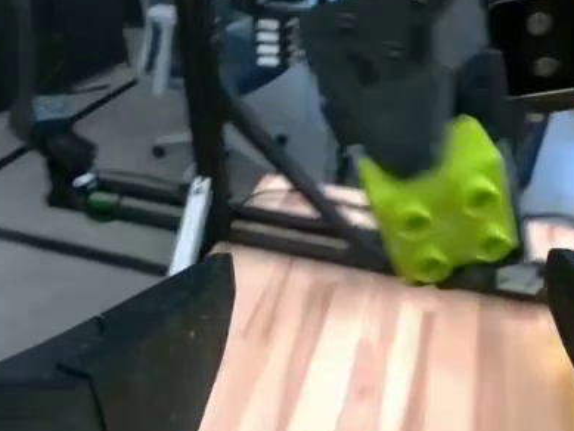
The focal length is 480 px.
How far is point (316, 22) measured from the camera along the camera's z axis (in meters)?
0.15

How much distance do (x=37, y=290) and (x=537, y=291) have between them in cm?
171.4

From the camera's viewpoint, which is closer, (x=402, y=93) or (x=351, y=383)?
(x=402, y=93)

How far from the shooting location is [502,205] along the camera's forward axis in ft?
0.33

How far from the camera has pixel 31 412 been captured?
2.07 inches

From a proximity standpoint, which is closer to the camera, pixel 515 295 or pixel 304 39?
pixel 304 39

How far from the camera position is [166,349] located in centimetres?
7.8

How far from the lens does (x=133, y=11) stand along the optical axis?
12.249 feet

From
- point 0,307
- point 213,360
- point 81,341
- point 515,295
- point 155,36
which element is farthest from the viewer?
point 155,36

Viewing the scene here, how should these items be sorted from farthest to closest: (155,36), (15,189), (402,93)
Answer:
(15,189) > (155,36) > (402,93)

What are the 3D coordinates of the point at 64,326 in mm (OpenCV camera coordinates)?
(-708, 358, 1677)

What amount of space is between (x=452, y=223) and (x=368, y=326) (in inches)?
19.69

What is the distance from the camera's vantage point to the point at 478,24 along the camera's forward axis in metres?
0.14

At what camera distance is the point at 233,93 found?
0.58m

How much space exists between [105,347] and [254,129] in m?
0.53

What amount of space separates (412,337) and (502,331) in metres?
0.11

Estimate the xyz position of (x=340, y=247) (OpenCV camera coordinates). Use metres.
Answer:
(0.077, 0.044, 0.673)

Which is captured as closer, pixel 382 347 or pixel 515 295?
pixel 382 347

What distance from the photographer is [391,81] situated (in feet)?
0.41

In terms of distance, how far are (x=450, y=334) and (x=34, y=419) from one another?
0.57 m

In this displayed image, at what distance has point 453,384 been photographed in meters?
0.51

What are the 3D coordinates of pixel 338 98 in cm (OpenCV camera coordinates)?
(1.4, -3.2, 13.0)

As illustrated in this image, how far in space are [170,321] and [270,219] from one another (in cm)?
64.6
